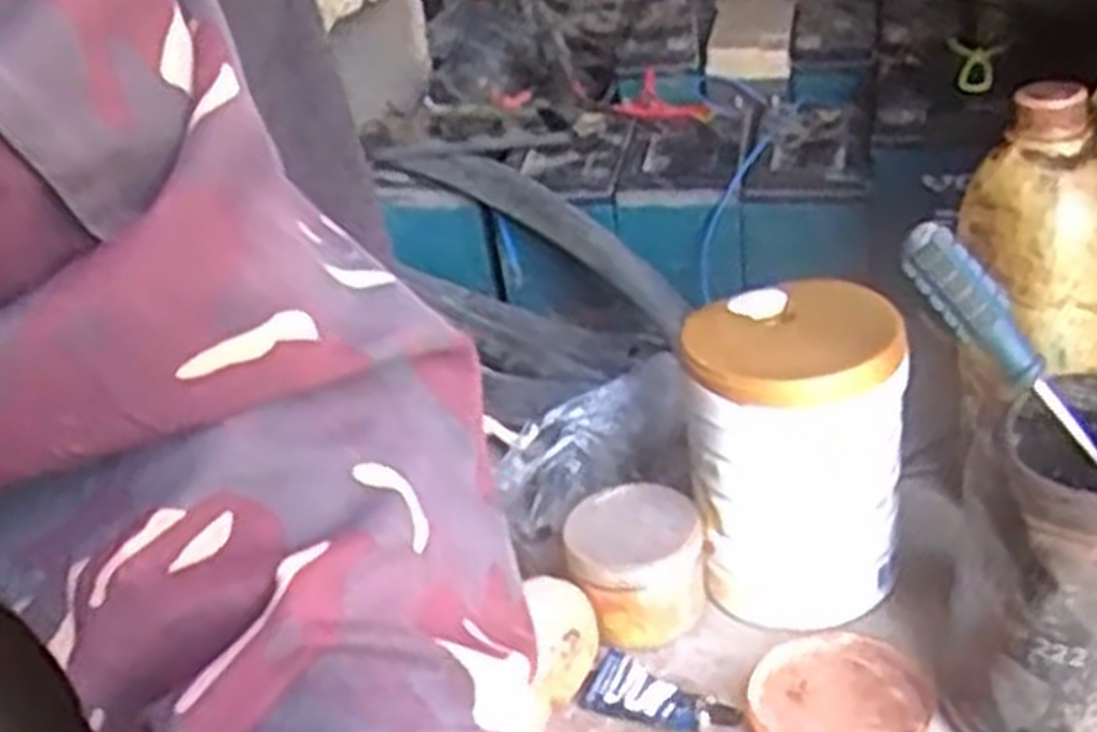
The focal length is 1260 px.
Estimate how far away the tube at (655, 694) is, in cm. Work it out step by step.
Edge pixels: (597, 655), (740, 725)
Real size ≈ 9.1 cm
Size in the image = sqrt((740 - 597)^2 + (725 - 655)^2) = 159 px
Depth = focal length * real size / size in the image = 1260 * 9.1 / 159 = 72.1 cm
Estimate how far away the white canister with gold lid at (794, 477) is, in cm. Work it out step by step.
Edge pixels: (785, 283), (826, 630)
Real size ≈ 21.1 cm
Size in the image = sqrt((826 - 785)^2 + (630 - 283)^2) = 349 px
Depth = focal length * real size / size in the image = 1260 * 21.1 / 349 = 76.2 cm
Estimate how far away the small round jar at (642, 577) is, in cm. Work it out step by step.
Edge pixels: (634, 482), (633, 651)
Real size ≈ 10.3 cm
Size in the image = sqrt((634 - 633)^2 + (651 - 482)^2) = 169 px
Depth = focal length * real size / size in the image = 1260 * 10.3 / 169 = 76.8 cm
